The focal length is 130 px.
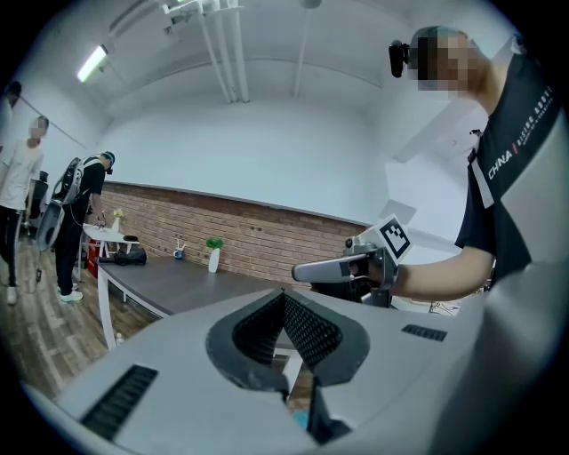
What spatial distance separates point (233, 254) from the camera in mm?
1207

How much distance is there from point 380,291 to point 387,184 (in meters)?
1.33

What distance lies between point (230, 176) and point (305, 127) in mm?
1018

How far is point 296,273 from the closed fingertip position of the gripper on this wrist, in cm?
6.4

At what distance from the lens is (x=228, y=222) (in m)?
1.26

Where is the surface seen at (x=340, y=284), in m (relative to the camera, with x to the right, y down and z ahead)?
(0.086, 0.093, 0.185)

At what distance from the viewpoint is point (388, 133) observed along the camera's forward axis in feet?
3.83

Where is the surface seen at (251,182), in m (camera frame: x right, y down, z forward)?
(-0.305, -0.387, 1.208)

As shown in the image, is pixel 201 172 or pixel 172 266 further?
pixel 201 172

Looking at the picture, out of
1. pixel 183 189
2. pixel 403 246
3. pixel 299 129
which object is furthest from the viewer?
pixel 299 129

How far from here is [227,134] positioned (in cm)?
130.0

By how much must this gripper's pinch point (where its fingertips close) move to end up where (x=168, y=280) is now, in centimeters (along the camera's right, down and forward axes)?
(-66.2, 26.9, 48.0)

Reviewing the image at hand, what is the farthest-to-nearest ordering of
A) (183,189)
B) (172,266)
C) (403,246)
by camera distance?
1. (183,189)
2. (172,266)
3. (403,246)

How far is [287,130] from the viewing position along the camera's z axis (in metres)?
1.33

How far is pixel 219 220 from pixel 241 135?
3.187ft

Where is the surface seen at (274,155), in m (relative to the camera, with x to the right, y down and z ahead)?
(-0.095, -0.696, 1.268)

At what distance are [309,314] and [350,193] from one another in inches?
54.04

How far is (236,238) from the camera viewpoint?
1.24 metres

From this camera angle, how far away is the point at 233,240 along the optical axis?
4.042 feet

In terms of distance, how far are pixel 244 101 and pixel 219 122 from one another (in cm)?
49.2

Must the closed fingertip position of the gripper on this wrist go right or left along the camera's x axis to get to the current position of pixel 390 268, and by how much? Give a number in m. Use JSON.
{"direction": "right", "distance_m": 0.141}

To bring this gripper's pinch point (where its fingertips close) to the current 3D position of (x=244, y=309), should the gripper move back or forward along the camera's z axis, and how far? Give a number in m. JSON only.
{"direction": "back", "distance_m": 0.036}

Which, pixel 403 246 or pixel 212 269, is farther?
pixel 212 269

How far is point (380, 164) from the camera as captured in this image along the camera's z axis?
3.922 ft

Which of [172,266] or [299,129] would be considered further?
[299,129]

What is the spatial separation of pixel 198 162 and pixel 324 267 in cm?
160.5

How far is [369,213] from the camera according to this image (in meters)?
1.20
